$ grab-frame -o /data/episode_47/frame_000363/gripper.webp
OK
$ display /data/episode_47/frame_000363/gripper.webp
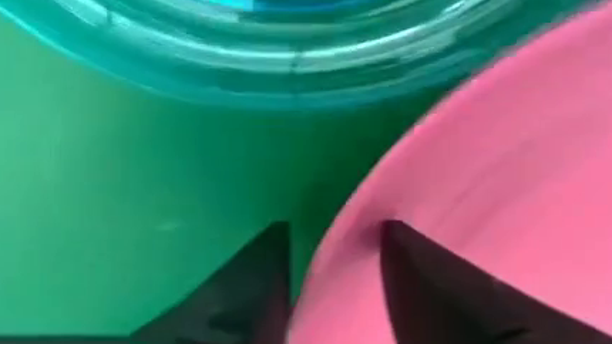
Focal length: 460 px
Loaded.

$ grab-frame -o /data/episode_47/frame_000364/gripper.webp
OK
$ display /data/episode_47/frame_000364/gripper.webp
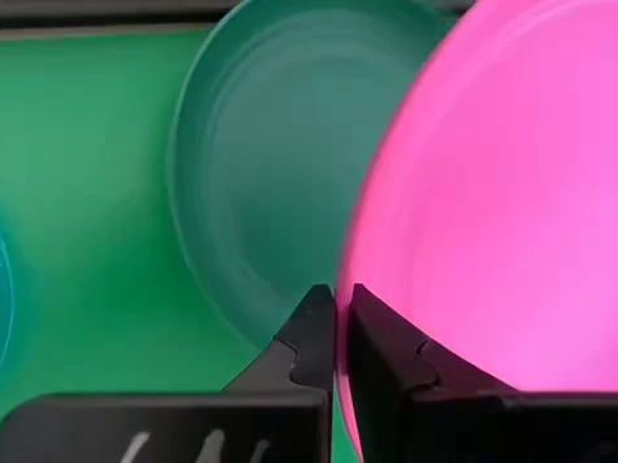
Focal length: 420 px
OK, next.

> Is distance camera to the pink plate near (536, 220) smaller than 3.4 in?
nope
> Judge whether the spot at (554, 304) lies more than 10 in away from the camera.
nope
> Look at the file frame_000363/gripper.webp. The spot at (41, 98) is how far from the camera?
4.0 in, roughly.
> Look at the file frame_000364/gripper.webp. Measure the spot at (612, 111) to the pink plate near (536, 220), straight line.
Best guess: 1.7 in.
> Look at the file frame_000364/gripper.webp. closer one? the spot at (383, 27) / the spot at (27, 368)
Pretty sure it's the spot at (27, 368).
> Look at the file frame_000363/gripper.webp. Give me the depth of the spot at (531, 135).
The depth is 4.1 in.
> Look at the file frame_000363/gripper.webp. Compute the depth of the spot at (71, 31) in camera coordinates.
The depth is 3.8 in.
